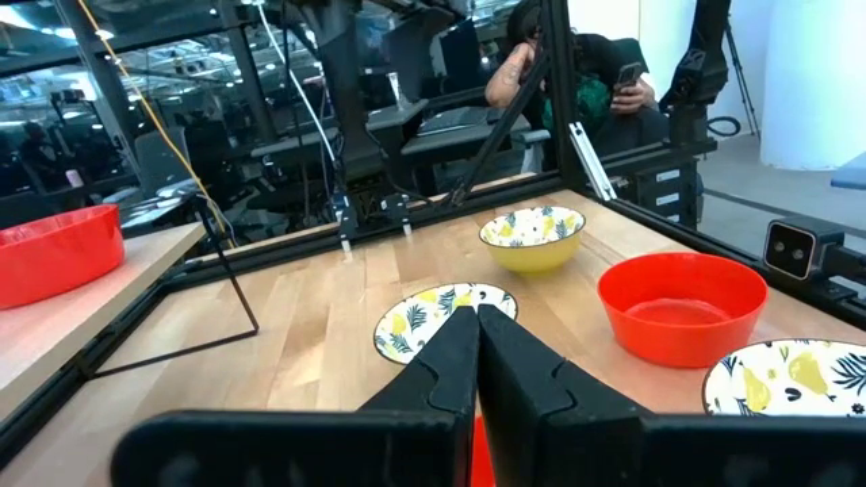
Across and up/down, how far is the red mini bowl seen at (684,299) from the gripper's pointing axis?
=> right: 213 mm, down: 122 mm
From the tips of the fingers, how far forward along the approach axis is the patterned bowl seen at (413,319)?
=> ~259 mm
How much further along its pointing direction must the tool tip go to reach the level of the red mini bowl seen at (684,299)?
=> ~259 mm
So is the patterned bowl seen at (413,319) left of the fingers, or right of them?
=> left
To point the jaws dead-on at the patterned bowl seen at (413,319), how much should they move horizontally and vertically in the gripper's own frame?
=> left: 32 mm, down: 143 mm
